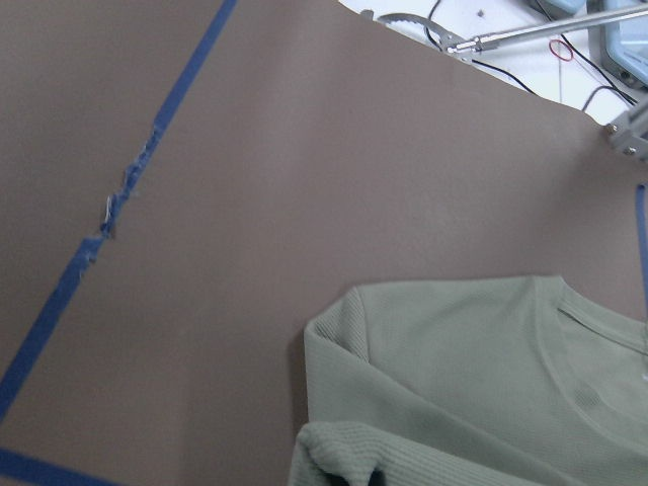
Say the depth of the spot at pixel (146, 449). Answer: 23 cm
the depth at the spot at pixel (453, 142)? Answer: 39 cm
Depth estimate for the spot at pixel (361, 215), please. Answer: 33 cm
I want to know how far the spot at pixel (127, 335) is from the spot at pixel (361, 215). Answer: 17 cm
